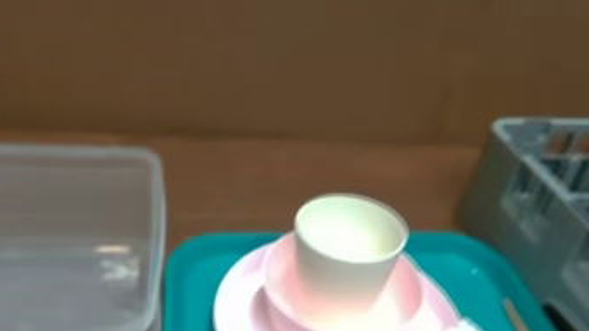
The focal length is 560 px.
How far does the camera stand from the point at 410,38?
25.28 inches

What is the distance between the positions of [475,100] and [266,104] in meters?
0.253

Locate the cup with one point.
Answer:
(349, 250)

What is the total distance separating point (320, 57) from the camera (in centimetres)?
63.7

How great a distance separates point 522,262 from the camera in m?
0.491

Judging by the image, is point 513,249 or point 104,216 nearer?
point 104,216

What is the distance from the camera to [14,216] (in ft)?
1.432

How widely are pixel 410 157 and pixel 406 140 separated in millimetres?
32

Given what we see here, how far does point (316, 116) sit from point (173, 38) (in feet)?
0.618

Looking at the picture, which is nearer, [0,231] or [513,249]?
[0,231]

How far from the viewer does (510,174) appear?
0.514 m

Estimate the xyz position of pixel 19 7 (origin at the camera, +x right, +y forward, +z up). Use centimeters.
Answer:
(-27.6, 56.0, 15.8)

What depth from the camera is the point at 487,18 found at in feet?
2.108

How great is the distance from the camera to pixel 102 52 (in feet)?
1.960

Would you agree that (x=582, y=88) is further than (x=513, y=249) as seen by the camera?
Yes

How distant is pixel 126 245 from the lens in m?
0.466

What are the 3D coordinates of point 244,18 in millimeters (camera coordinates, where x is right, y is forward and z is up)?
(-54, 599, 153)

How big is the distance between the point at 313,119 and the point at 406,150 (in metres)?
0.123
